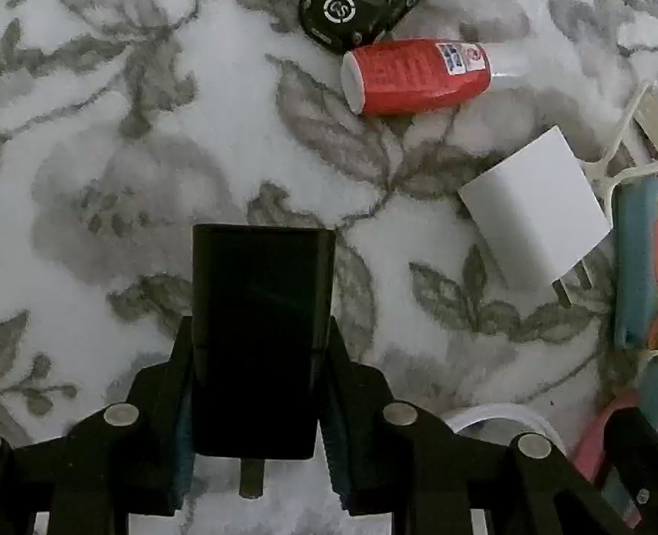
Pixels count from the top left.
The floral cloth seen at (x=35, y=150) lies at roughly 5in from the camera.
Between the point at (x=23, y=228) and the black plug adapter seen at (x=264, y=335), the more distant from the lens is the point at (x=23, y=228).
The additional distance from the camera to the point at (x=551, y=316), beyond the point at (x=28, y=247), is 1in.
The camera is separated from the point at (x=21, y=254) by 5in.
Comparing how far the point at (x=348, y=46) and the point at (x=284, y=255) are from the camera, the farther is the point at (x=348, y=46).
